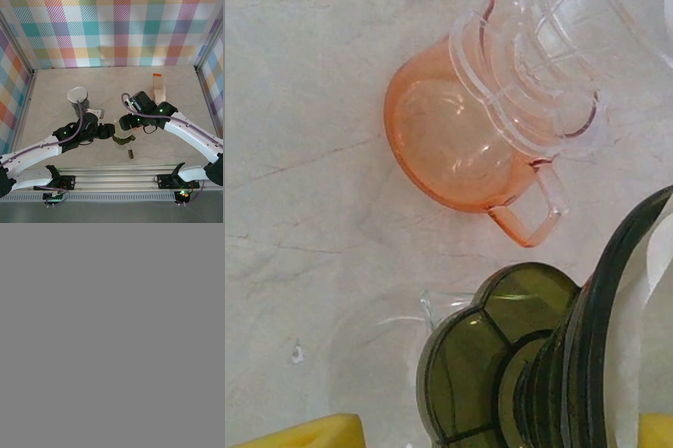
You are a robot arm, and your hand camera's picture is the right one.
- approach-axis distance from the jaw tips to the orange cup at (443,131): 0.237 m.
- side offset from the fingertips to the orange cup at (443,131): 0.030 m left.
